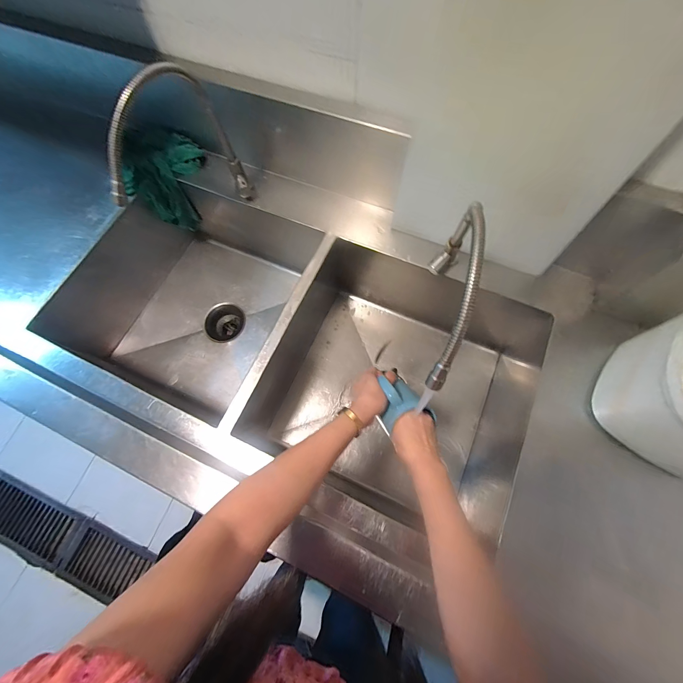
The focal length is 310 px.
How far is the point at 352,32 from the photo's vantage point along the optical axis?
1.475ft

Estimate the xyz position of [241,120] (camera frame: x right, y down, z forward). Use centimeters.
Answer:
(-20.9, -46.3, 64.3)

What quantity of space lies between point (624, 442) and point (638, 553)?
156mm

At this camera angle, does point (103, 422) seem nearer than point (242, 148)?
Yes

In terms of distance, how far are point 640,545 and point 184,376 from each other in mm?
927

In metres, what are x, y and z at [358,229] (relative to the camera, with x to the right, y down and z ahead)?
(0.036, -0.235, 0.645)

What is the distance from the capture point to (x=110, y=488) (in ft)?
4.194

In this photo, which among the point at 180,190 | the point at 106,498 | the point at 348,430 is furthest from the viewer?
the point at 106,498

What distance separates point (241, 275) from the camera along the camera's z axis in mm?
854

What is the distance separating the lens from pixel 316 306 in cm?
75.2

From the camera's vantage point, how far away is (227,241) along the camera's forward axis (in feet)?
2.780

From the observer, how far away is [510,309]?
2.297ft

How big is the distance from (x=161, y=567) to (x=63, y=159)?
1.068 meters

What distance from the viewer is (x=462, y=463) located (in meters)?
0.710

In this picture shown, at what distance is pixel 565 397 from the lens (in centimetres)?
53.2

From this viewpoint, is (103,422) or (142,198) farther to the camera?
(142,198)

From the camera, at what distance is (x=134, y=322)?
0.812 m

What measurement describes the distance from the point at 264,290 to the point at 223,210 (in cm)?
22.4

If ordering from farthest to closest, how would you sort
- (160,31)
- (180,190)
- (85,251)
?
(180,190) > (85,251) > (160,31)

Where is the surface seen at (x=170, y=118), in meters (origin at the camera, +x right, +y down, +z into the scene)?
(-0.379, -0.495, 0.679)

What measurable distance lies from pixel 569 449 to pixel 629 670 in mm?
277

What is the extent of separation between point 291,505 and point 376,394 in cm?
19.5

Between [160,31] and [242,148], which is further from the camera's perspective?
[242,148]
